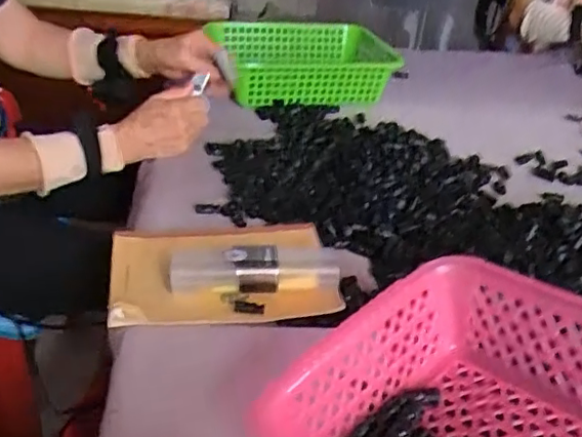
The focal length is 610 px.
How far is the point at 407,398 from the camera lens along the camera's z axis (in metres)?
0.438

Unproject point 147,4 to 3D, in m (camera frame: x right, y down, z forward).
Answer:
(-0.370, -0.547, 1.632)

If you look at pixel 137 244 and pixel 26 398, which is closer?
pixel 137 244

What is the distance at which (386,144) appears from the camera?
78.1 centimetres

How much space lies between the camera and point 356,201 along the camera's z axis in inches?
27.55

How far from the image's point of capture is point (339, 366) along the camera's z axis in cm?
41.1

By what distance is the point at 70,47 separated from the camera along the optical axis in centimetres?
89.5

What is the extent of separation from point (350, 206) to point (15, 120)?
0.675m

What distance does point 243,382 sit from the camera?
18.80 inches

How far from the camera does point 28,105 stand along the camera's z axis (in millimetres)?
1042

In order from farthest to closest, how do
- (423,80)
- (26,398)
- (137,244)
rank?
(423,80) > (26,398) > (137,244)

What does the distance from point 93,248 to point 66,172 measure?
0.376 ft

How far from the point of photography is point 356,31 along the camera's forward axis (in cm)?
109.1

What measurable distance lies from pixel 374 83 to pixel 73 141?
19.08 inches

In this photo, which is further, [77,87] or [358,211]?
[77,87]

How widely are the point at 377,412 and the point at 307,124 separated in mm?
554

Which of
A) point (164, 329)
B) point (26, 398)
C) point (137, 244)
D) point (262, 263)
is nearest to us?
point (164, 329)

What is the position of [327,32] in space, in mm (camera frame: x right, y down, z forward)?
(64, -322, 1094)

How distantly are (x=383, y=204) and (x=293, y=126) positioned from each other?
0.257m

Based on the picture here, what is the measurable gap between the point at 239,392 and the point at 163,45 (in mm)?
569

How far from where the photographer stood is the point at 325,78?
951 mm

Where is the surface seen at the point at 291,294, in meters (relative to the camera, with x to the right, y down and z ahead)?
(0.001, 0.071, 0.561)

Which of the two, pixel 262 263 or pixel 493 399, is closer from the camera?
pixel 493 399
